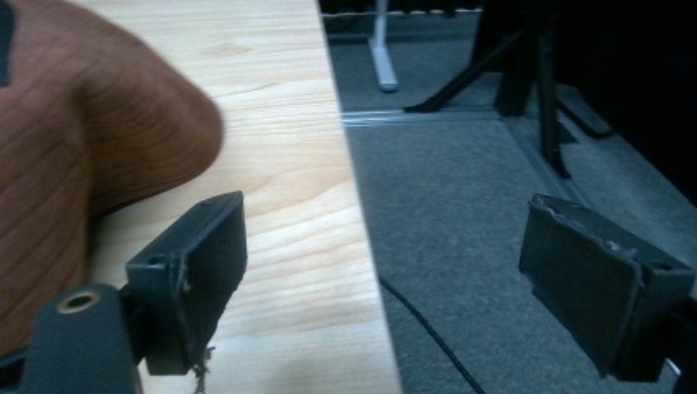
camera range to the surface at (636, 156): 1.16 meters.
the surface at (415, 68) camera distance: 1.62 meters.
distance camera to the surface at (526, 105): 1.34 meters.
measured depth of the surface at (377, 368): 0.12 meters.
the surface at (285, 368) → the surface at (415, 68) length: 1.67 meters.
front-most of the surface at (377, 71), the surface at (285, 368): The surface at (285, 368).
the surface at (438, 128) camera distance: 1.28 meters.
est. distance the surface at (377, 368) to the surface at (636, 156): 1.41 meters.
